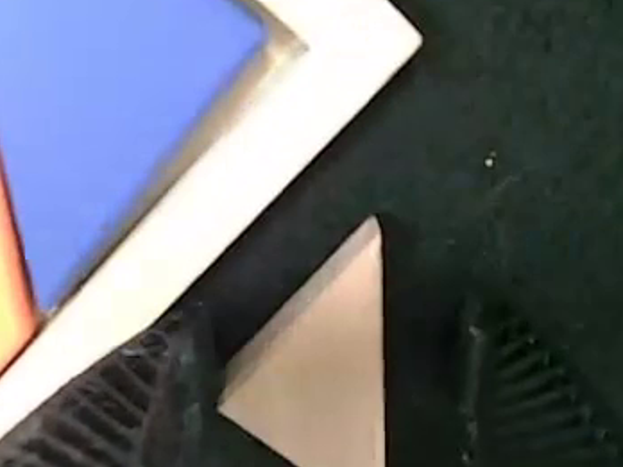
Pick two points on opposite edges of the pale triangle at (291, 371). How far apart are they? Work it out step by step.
Physical size: about 2.4 cm
Edge pixels: (225, 372), (385, 370)
Size in the image = sqrt((385 - 225)^2 + (372 - 370)^2) = 160 px
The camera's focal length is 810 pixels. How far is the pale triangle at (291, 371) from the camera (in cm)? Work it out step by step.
Distance from the camera = focal length * physical size / size in the image = 810 * 2.4 / 160 = 12.2 cm
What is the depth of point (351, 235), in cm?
11.7
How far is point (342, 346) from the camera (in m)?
0.12
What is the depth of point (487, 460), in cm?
9.3
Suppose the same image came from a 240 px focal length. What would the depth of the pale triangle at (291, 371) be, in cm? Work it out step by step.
Distance from the camera = focal length * physical size / size in the image = 240 * 2.4 / 160 = 3.6 cm
